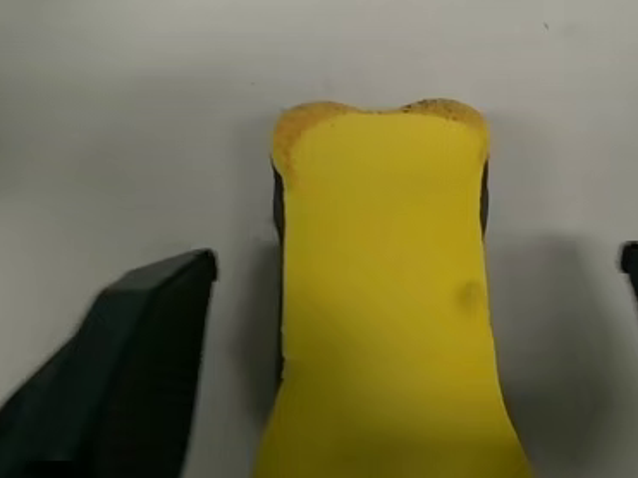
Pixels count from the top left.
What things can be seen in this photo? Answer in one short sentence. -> A yellow object with dark sides lies on a pale grey surface, with black gripper fingers at the edges.
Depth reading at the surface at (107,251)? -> ~4.7 inches
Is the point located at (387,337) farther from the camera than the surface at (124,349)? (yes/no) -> Yes
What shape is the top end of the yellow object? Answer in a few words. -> Two rounded lobes with a shallow dip
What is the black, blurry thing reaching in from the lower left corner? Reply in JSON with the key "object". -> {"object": "gripper finger"}
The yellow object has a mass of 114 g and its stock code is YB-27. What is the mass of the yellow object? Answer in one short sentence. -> The yellow object has a mass of 114 g.
